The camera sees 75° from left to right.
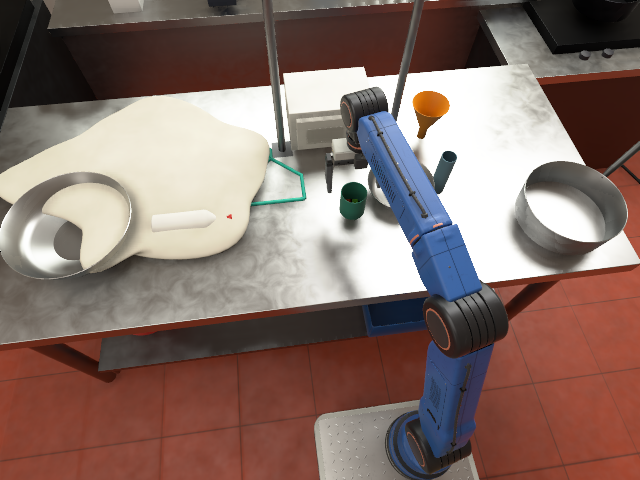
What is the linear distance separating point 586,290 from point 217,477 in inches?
74.58

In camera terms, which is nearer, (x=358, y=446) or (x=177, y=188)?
(x=177, y=188)

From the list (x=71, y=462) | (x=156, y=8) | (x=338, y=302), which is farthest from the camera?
(x=156, y=8)

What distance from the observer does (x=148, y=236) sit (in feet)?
3.78

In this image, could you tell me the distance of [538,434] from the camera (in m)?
1.74

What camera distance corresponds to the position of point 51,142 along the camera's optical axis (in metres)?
1.38

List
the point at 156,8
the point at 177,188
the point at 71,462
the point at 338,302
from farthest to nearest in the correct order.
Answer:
the point at 156,8
the point at 71,462
the point at 177,188
the point at 338,302

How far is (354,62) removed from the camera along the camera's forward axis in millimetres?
2106

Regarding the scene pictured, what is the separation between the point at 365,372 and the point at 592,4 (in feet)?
6.04

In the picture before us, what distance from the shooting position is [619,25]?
182.6cm

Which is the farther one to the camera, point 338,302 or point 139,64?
point 139,64

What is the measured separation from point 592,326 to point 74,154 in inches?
88.57

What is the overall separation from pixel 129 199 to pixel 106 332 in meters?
0.36

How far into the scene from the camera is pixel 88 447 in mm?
1697

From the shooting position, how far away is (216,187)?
1.22 metres

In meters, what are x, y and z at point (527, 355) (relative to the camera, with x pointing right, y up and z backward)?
(0.942, -0.525, -1.898)

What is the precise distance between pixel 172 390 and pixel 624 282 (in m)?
2.22

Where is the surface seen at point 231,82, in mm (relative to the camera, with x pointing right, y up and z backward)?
(-447, 795, -2109)

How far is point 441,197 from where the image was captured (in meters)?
1.29

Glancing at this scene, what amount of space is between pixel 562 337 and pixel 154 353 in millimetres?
1803

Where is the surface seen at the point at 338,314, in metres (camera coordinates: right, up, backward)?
(0.077, -0.309, -1.734)

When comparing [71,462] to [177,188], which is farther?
[71,462]

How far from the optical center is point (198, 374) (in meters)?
1.84
